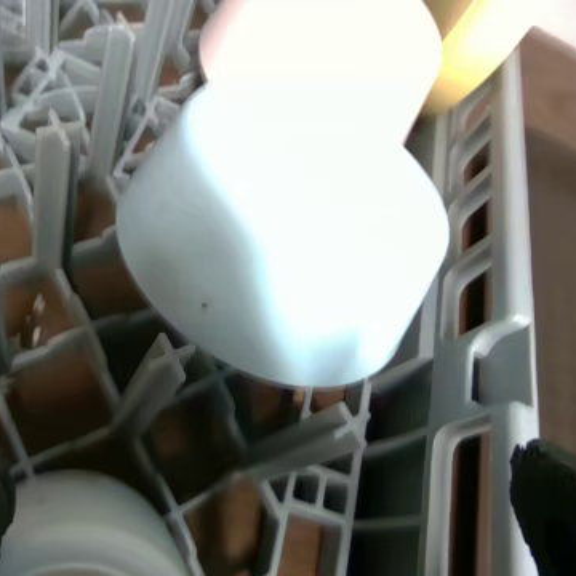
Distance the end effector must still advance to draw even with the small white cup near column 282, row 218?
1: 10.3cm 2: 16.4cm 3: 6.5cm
3: 6.5cm
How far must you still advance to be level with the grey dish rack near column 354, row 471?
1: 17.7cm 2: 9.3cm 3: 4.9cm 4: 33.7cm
2: 9.3cm
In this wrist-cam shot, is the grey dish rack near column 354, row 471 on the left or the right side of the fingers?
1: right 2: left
1: right
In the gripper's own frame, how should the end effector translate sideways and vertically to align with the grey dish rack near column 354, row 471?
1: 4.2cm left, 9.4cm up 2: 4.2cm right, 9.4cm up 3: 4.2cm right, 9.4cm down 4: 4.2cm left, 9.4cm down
3: 4.2cm right, 9.4cm down
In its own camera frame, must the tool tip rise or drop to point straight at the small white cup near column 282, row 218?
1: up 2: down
1: up
